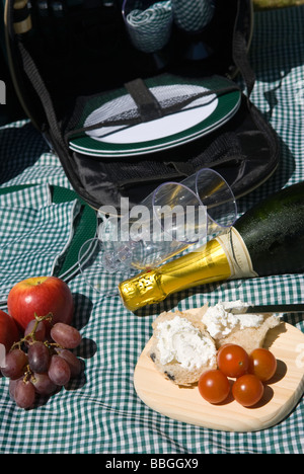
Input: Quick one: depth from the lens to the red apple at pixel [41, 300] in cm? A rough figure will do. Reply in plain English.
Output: The depth is 85 cm.
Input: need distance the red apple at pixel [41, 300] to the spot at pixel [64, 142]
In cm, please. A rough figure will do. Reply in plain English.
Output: Around 29 cm, point to point.
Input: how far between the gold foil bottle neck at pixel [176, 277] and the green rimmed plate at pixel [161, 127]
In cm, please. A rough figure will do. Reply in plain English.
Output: Close to 25 cm.
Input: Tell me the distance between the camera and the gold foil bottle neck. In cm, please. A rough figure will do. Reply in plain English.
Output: 89 cm, roughly.
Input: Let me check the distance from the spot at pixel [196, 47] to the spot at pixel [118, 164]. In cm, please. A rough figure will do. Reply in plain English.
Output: The distance is about 26 cm.
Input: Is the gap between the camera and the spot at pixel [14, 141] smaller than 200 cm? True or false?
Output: true
